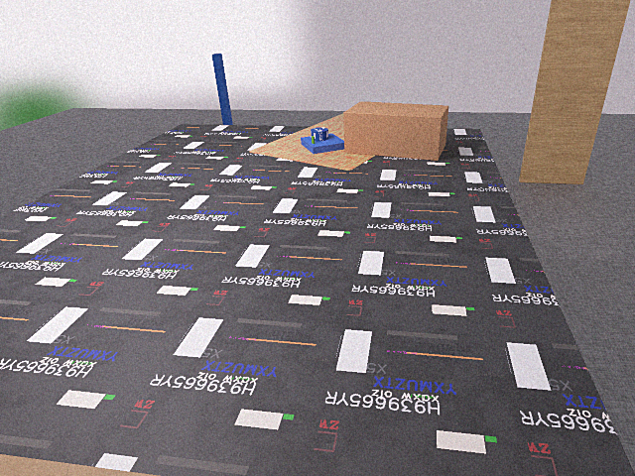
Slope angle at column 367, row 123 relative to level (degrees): 90
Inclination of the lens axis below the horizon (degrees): 29
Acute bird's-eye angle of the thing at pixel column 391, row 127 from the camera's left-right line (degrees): 23
